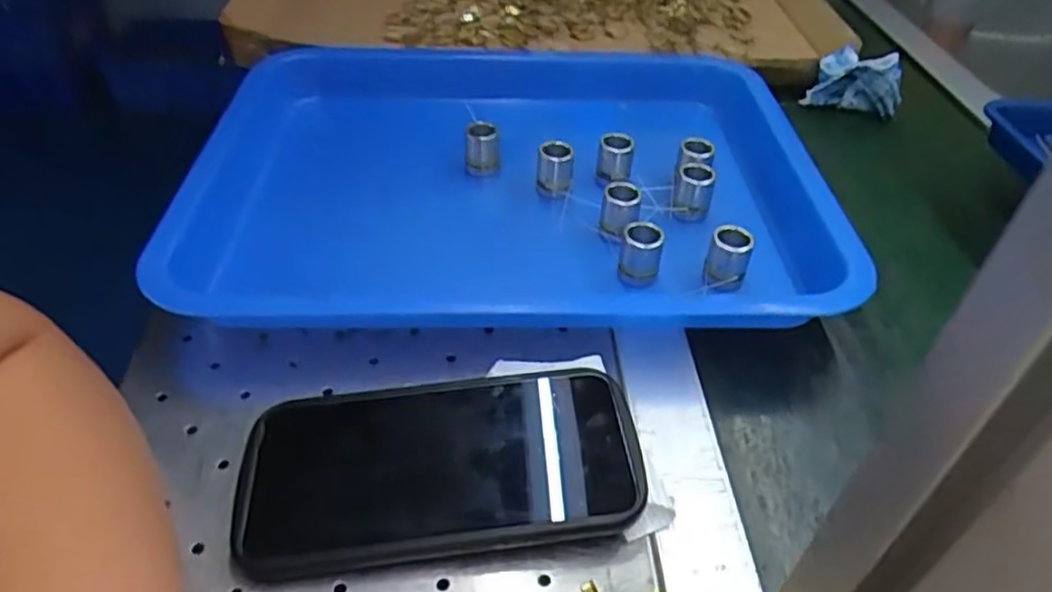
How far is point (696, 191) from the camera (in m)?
0.432
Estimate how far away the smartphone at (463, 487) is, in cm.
30.5
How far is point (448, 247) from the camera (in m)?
0.442
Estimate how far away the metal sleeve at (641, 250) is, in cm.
39.9
